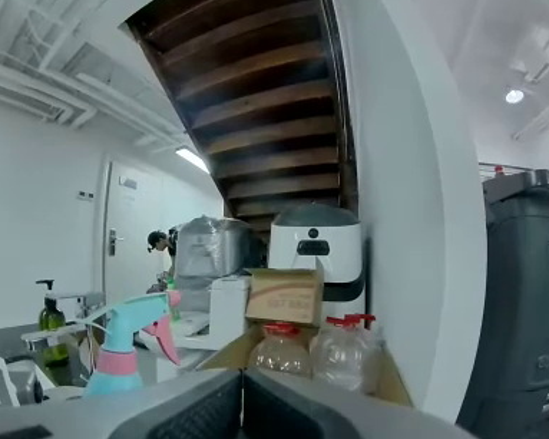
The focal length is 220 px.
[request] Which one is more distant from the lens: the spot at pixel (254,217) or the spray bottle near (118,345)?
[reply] The spot at pixel (254,217).
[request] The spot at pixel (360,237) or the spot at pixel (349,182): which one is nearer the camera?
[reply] The spot at pixel (360,237).
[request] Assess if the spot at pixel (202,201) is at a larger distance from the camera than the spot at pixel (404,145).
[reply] Yes.
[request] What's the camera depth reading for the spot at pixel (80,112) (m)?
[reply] 1.68 metres.
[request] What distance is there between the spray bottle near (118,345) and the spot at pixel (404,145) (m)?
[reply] 0.77 metres.
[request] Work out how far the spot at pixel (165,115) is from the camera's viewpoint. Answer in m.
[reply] 2.43 metres.
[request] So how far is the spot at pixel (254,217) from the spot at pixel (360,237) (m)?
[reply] 1.59 metres.
